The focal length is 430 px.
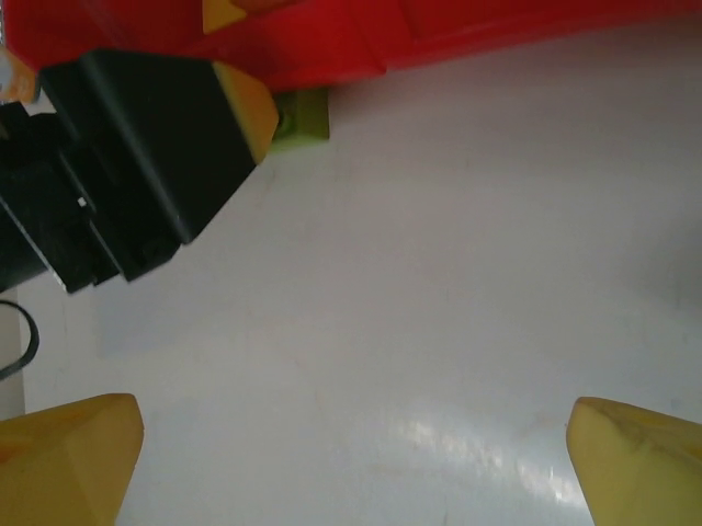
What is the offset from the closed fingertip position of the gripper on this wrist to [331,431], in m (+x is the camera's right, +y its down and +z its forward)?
(-0.010, 0.048, 0.116)

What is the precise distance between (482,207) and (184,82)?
0.346 feet

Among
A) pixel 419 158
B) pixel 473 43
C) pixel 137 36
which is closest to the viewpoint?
pixel 473 43

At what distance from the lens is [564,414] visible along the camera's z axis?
0.139 meters

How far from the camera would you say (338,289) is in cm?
19.9

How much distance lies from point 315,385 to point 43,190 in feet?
0.462

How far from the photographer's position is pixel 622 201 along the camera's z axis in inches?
4.88

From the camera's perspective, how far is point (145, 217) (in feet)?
0.446

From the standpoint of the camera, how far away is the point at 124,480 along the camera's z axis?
89 millimetres

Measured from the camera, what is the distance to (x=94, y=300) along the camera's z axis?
1.331 feet

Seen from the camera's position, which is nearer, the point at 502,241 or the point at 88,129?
the point at 88,129

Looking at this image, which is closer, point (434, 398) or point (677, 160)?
point (677, 160)

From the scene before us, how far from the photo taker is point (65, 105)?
11.7 centimetres

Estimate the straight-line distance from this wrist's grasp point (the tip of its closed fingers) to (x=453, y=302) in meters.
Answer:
0.080

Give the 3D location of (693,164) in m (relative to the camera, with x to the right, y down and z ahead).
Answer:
(0.091, -0.026, 0.113)

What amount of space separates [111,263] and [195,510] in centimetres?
24.3

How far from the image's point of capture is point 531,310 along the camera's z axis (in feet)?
0.470

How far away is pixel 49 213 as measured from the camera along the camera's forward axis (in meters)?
0.133

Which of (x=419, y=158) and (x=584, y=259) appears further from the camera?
(x=419, y=158)

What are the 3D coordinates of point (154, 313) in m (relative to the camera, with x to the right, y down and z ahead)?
(-0.147, 0.039, 0.324)

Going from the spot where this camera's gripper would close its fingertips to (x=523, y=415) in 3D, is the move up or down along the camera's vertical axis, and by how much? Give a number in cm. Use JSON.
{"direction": "down", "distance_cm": 1.9}

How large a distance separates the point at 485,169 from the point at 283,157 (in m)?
0.107

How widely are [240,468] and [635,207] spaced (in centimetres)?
25.0

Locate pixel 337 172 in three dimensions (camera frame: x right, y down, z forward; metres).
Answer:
(-0.005, -0.041, 0.194)

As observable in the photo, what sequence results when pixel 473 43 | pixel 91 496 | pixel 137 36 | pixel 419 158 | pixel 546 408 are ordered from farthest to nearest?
pixel 137 36 → pixel 419 158 → pixel 546 408 → pixel 473 43 → pixel 91 496

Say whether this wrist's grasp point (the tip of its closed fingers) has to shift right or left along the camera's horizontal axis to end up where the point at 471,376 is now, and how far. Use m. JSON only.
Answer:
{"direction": "right", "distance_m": 0.044}

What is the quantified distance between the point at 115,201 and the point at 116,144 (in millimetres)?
17
